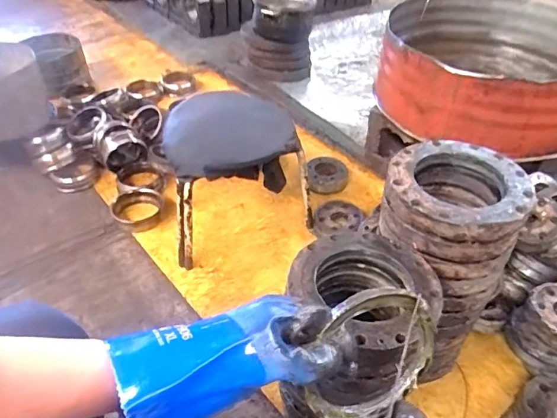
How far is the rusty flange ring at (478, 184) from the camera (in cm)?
66.7
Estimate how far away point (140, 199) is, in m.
1.208
